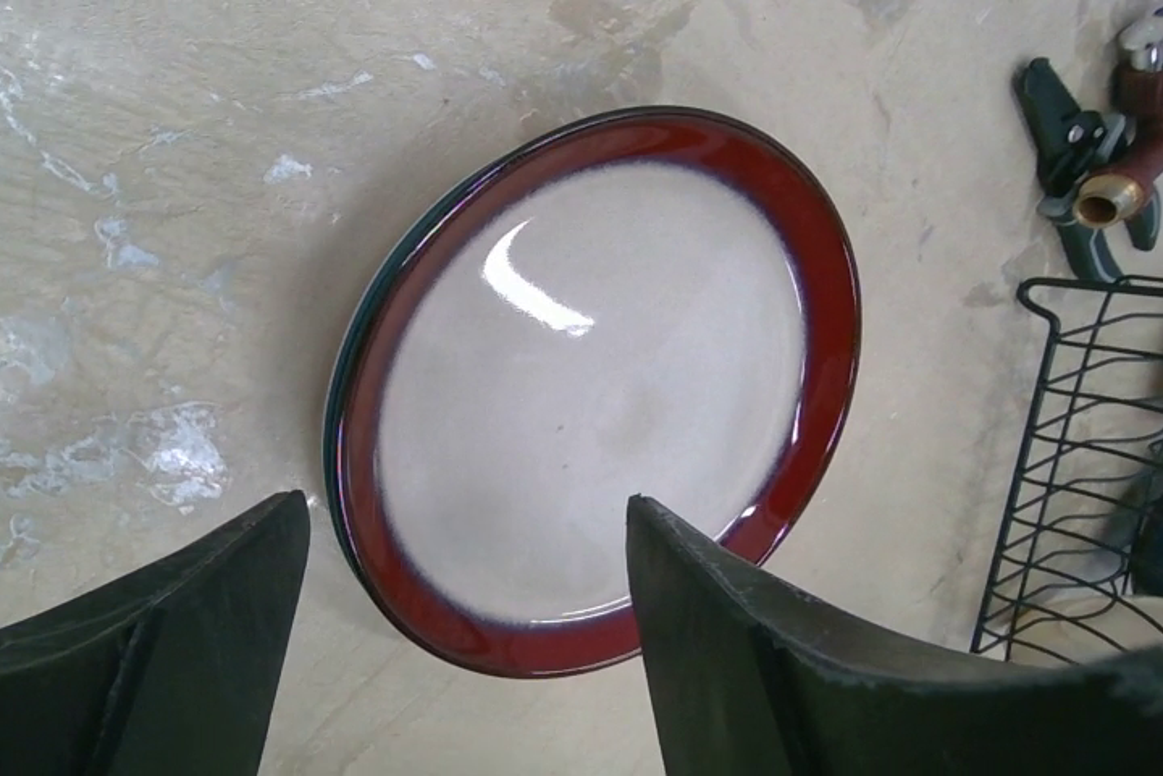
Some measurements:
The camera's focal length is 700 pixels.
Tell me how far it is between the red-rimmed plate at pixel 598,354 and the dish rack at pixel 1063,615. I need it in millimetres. roughly 521 mm
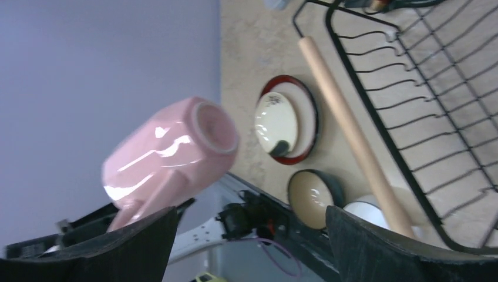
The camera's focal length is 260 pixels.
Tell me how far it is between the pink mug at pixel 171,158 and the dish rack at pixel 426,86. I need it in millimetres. roughly 377 mm
